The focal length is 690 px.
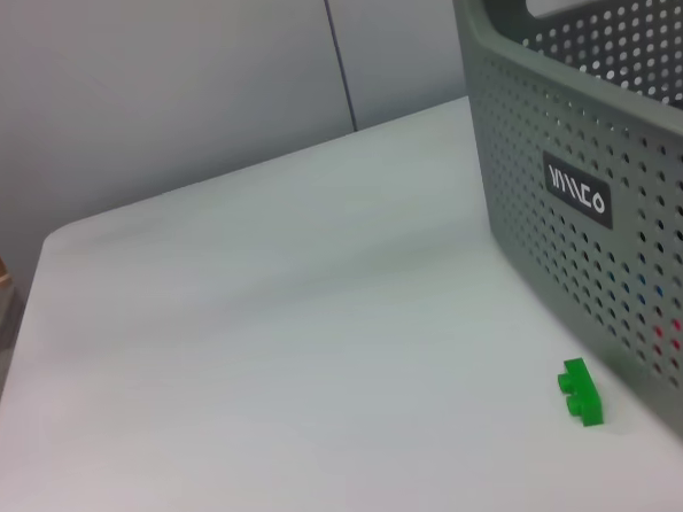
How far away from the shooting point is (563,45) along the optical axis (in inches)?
18.00

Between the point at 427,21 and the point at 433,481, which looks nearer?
the point at 433,481

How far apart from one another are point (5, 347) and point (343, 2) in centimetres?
163.2

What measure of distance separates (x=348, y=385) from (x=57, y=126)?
1.414 feet

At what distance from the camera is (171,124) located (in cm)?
68.9

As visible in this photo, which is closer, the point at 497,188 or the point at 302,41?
the point at 497,188

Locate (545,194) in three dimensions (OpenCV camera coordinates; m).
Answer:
(0.100, -0.030, 0.341)

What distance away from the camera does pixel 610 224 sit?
289mm

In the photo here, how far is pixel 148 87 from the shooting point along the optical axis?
66.8 cm

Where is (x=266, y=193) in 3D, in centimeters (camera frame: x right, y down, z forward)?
(-6.8, -5.7, 63.3)

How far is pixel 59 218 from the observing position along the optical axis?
0.71m

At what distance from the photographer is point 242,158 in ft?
2.36

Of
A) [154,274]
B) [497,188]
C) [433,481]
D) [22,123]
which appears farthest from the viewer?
[22,123]

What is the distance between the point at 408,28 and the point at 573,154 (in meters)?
0.44

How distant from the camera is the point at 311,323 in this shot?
0.45m

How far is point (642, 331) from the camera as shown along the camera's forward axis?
0.972 feet

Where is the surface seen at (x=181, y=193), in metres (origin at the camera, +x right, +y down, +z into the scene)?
(-0.155, -0.061, 0.678)

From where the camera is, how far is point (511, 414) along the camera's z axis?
1.134ft

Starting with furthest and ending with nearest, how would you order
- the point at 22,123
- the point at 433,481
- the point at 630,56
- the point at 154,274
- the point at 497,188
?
1. the point at 22,123
2. the point at 154,274
3. the point at 630,56
4. the point at 497,188
5. the point at 433,481

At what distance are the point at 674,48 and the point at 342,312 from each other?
291 mm

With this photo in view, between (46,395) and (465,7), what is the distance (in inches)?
13.64

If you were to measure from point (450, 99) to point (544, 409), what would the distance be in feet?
1.54

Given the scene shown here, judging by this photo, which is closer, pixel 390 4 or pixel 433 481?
pixel 433 481
